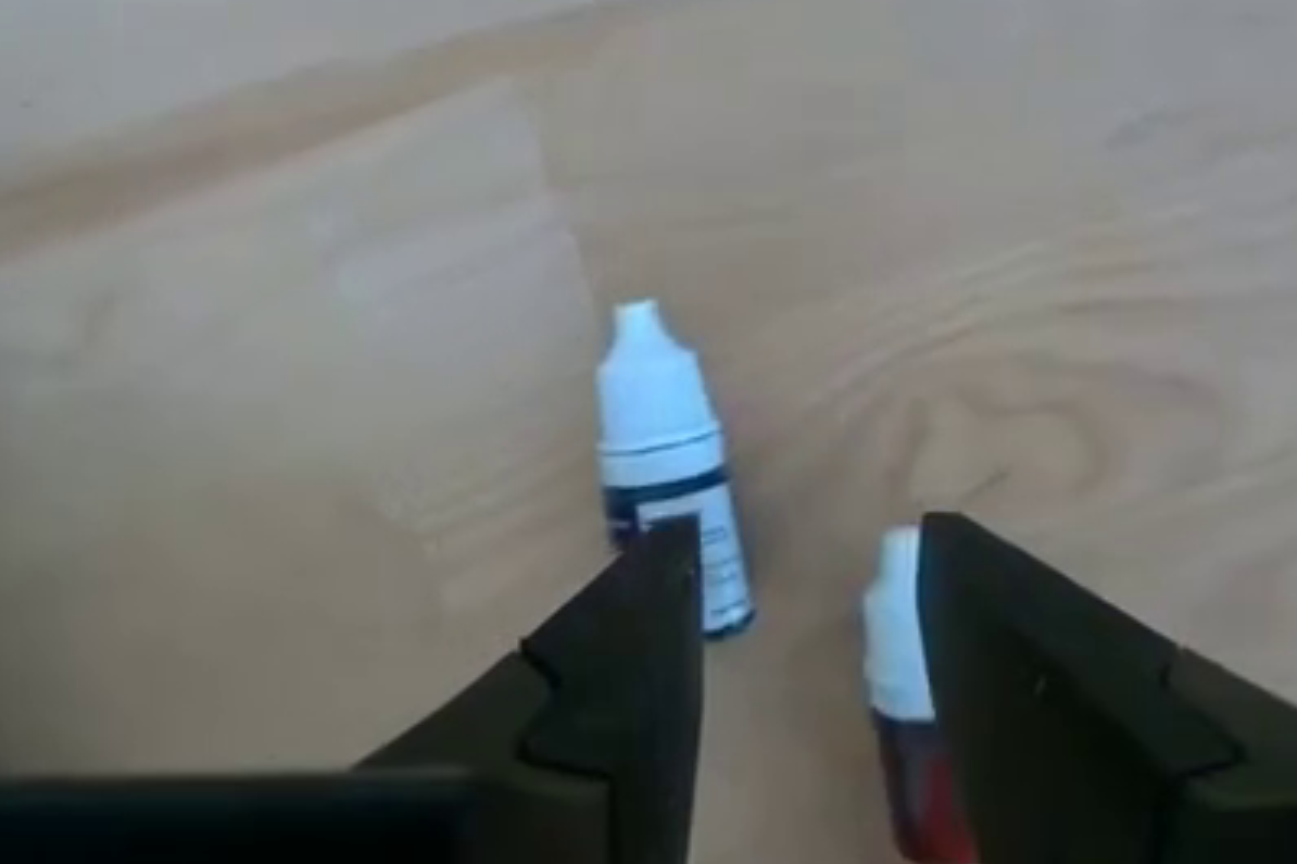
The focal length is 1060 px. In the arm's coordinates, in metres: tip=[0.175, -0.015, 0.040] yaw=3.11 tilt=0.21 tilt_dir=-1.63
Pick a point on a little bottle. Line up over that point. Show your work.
Little bottle: pixel (933, 833)
Going straight down, the gripper lands at: (770, 438)
Gap right in the picture ≈ 0.025 m
Gap up in the picture ≈ -0.060 m
Picture right, in the arm's axes = (cos(yaw), sin(yaw)) = (cos(3.11), sin(3.11)) = (-1.000, 0.032)
Picture up, in the arm's axes = (-sin(yaw), cos(yaw)) = (-0.032, -1.000)
Move = gap right × picture right + gap up × picture up = 0.025 × (-1.000, 0.032) + (-0.060) × (-0.032, -1.000) = (-0.023, 0.061) m
Goal = tip + move = (0.175, -0.015) + (-0.023, 0.061) = (0.152, 0.046) m
Distance to move = √((-0.023)² + 0.061²) = 0.065 m
Lined up before the move (within 0.02 m)? 0.065 ≥ 0.02, so no
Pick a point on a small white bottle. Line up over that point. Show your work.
Small white bottle: pixel (666, 441)
Going straight down, the gripper lands at: (770, 438)
Gap right in the picture ≈ -0.016 m
Gap up in the picture ≈ 0.001 m
Picture right, in the arm's axes = (cos(yaw), sin(yaw)) = (cos(3.11), sin(3.11)) = (-1.000, 0.032)
Picture up, in the arm's axes = (-sin(yaw), cos(yaw)) = (-0.032, -1.000)
Move = gap right × picture right + gap up × picture up = -0.016 × (-1.000, 0.032) + 0.001 × (-0.032, -1.000) = (0.016, -0.002) m
Goal = tip + move = (0.175, -0.015) + (0.016, -0.002) = (0.191, -0.017) m
Distance to move = √(0.016² + (-0.002)²) = 0.016 m
Lined up before the move (within 0.02 m)? 0.016 < 0.02, so yes
